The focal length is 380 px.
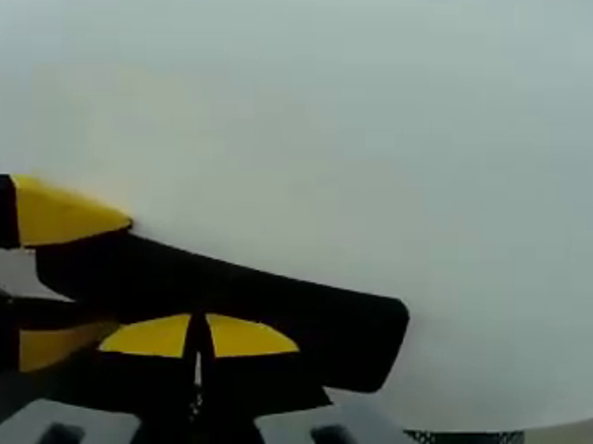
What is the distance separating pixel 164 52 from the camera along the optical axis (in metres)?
0.129

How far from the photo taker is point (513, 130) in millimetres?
121

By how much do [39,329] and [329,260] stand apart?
0.111 m

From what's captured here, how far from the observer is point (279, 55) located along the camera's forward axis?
0.410 feet

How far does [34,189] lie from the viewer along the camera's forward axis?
0.099m

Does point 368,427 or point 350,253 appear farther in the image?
point 350,253

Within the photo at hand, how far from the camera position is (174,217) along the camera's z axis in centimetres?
14.1

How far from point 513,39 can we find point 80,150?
185 millimetres

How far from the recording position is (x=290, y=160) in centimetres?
13.2

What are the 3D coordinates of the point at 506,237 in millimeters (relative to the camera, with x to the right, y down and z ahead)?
(82, 10, 129)

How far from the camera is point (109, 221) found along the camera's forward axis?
129 mm

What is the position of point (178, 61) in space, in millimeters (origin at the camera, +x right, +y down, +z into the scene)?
(-44, -61, 129)

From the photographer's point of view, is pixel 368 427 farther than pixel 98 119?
No

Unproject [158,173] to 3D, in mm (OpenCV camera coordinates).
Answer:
(-53, -19, 139)

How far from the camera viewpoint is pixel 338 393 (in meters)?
0.144

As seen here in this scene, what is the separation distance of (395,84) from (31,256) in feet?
0.585

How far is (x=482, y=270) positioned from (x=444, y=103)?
0.063 m

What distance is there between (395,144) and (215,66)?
0.072 metres

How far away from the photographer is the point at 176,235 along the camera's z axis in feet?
0.466

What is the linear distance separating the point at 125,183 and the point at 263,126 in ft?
0.203
